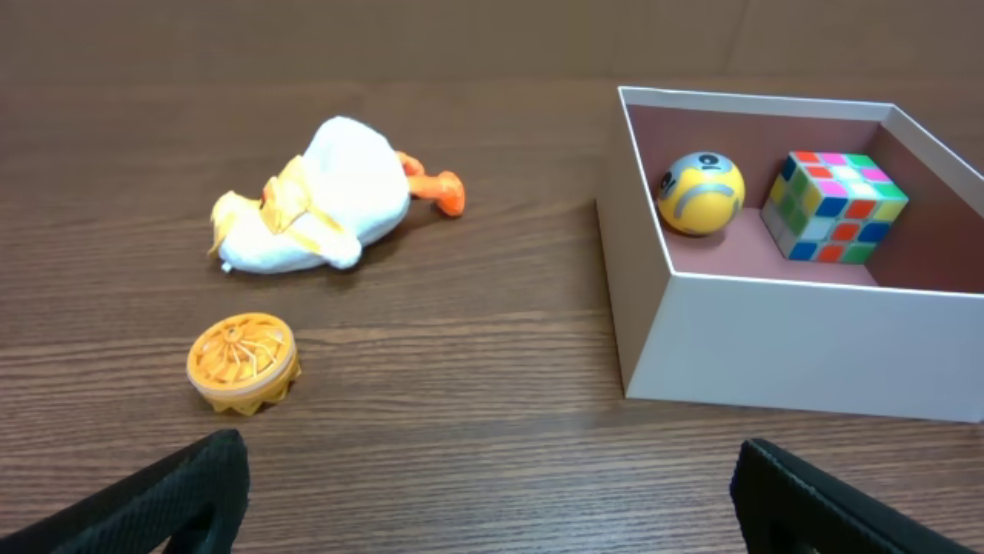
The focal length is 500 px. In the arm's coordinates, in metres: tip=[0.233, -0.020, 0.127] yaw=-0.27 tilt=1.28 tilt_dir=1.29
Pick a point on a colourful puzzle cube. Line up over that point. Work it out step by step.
Colourful puzzle cube: at (835, 205)
Spot straight below the gripper: below the picture
Offset right in the picture ≈ 0.226 m
Offset up in the picture ≈ 0.225 m
Picture right, in the arm's axes = (cos(yaw), sin(yaw)) = (cos(-0.27), sin(-0.27)) = (0.964, -0.267)
Picture up, in the arm's axes = (-sin(yaw), cos(yaw)) = (0.267, 0.964)
Move = offset right · picture right + offset up · picture up = 0.226 · (0.964, -0.267) + 0.225 · (0.267, 0.964) = (0.278, 0.157) m
New position = tip + move = (0.233, -0.020) + (0.278, 0.157) = (0.511, 0.137) m
Distance to move = √(0.278² + 0.157²) = 0.319 m
Lined up already (within 0.02 m)? 0.319 ≥ 0.02, so no
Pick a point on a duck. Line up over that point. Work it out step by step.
Duck: at (332, 205)
Spot straight below the gripper: below the picture
Offset right in the picture ≈ -0.095 m
Offset up in the picture ≈ 0.204 m
Picture right, in the arm's axes = (cos(yaw), sin(yaw)) = (cos(-0.27), sin(-0.27)) = (0.964, -0.267)
Picture up, in the arm's axes = (-sin(yaw), cos(yaw)) = (0.267, 0.964)
Move = offset right · picture right + offset up · picture up = -0.095 · (0.964, -0.267) + 0.204 · (0.267, 0.964) = (-0.037, 0.222) m
New position = tip + move = (0.233, -0.020) + (-0.037, 0.222) = (0.196, 0.202) m
Distance to move = √((-0.037)² + 0.222²) = 0.225 m
Lined up already (within 0.02 m)? 0.225 ≥ 0.02, so no
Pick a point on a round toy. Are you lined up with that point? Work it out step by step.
Round toy: at (701, 186)
Spot straight below the gripper: below the picture
Offset right in the picture ≈ 0.142 m
Offset up in the picture ≈ 0.242 m
Picture right, in the arm's axes = (cos(yaw), sin(yaw)) = (cos(-0.27), sin(-0.27)) = (0.964, -0.267)
Picture up, in the arm's axes = (-sin(yaw), cos(yaw)) = (0.267, 0.964)
Move = offset right · picture right + offset up · picture up = 0.142 · (0.964, -0.267) + 0.242 · (0.267, 0.964) = (0.202, 0.195) m
New position = tip + move = (0.233, -0.020) + (0.202, 0.195) = (0.435, 0.175) m
Distance to move = √(0.202² + 0.195²) = 0.281 m
Lined up (within 0.02 m)? 0.281 ≥ 0.02, so no
